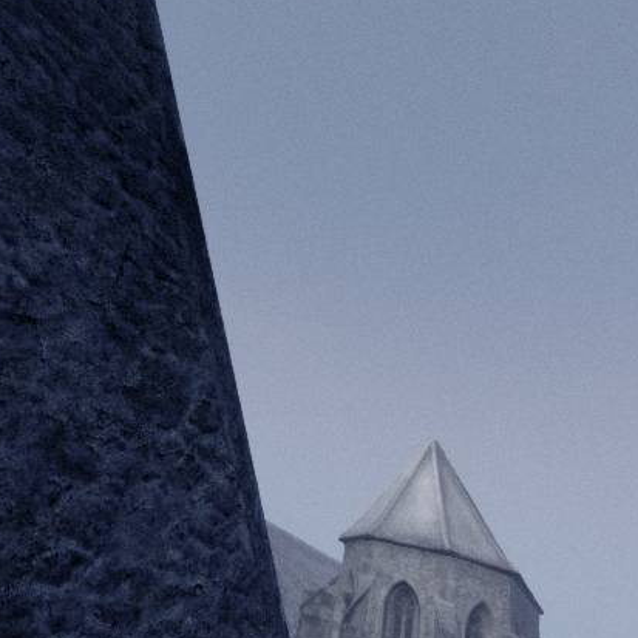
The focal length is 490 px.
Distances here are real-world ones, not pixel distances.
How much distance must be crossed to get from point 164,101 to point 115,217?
0.94 meters

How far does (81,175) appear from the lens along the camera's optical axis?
242 cm

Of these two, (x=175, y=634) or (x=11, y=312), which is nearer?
(x=11, y=312)

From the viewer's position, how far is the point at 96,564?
8.22ft

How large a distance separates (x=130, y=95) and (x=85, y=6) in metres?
0.51

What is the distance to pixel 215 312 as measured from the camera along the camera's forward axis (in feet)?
11.3

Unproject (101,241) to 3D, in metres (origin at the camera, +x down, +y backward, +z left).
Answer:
(-0.42, -2.53, 1.18)

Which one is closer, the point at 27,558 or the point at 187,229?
the point at 27,558

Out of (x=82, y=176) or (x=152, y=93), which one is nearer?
(x=82, y=176)

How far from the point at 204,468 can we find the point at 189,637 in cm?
89

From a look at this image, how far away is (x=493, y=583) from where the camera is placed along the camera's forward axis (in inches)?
764

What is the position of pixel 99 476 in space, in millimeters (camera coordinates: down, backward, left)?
(771, -2520, 1115)

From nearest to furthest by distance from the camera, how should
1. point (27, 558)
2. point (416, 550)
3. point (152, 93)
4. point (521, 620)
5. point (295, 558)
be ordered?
point (27, 558), point (152, 93), point (416, 550), point (521, 620), point (295, 558)

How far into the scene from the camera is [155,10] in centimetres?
299

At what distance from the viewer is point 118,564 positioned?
2620 millimetres

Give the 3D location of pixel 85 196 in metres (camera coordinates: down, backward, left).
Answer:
(-0.65, -2.44, 1.24)

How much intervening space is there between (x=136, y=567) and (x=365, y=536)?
18.9 m

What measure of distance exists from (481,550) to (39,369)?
67.7 feet

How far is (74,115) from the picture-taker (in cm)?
238

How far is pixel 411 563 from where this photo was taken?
19.3 m

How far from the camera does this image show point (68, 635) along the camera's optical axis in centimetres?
237

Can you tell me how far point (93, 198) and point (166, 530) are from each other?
6.23ft

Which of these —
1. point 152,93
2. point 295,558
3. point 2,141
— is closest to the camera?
point 2,141
